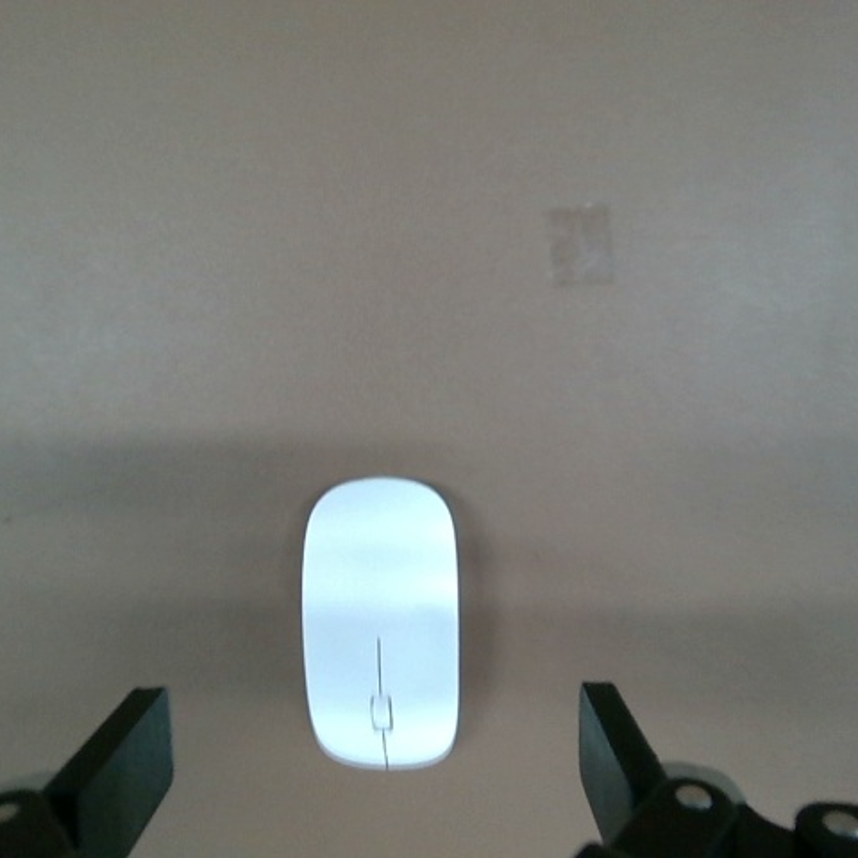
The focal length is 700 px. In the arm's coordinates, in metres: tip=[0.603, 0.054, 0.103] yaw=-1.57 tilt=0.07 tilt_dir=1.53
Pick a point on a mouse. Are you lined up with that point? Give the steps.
Mouse: pixel (381, 621)
Going straight down, the gripper lands at: (415, 573)
Offset right in the picture ≈ -0.014 m
Offset up in the picture ≈ -0.020 m
Picture right, in the arm's axes = (cos(yaw), sin(yaw)) = (cos(-1.57), sin(-1.57)) = (0.001, -1.000)
Picture up, in the arm's axes = (-sin(yaw), cos(yaw)) = (1.000, 0.001)
Move = offset right × picture right + offset up × picture up = -0.014 × (0.001, -1.000) + (-0.020) × (1.000, 0.001) = (-0.020, 0.014) m
New position = tip + move = (0.603, 0.054) + (-0.020, 0.014) = (0.583, 0.068) m
Length of the move = √((-0.020)² + 0.014²) = 0.024 m
Lined up (within 0.02 m)? 0.024 ≥ 0.02, so no
